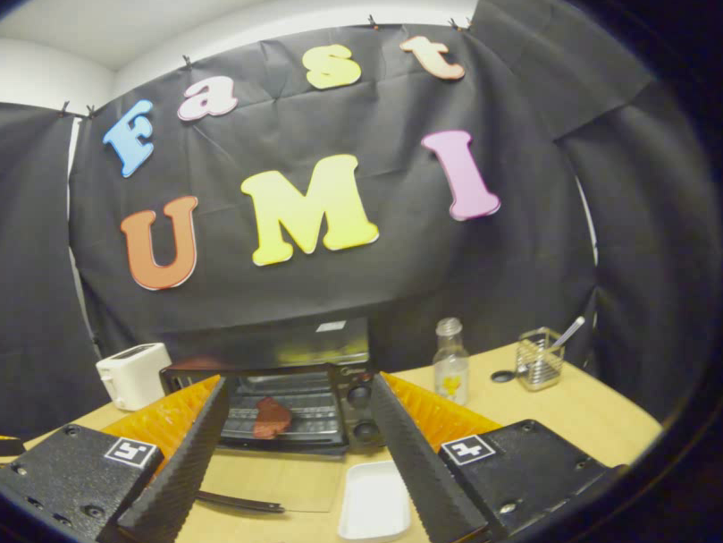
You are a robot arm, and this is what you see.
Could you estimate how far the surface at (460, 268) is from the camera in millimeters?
Roughly 747 millimeters.
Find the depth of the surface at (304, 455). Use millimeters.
Roughly 360 millimeters.
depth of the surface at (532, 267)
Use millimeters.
Roughly 736 millimeters.
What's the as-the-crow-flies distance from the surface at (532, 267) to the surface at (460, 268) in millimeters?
Roughly 241 millimeters.
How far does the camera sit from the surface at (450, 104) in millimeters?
Roughly 714 millimeters.
